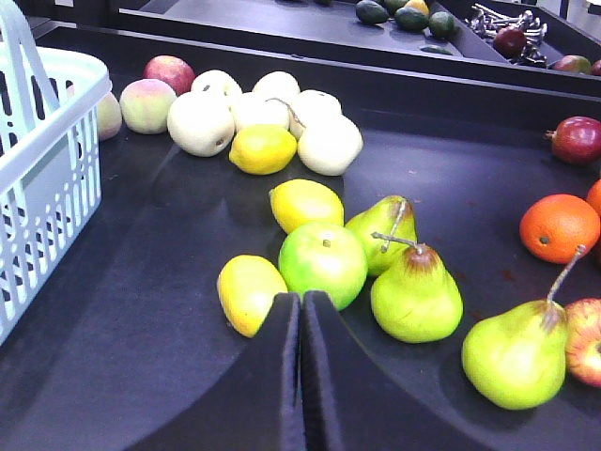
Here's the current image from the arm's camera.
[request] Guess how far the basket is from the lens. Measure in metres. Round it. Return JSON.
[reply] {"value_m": 0.37}
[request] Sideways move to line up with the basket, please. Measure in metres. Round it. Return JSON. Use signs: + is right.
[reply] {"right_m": -0.19}
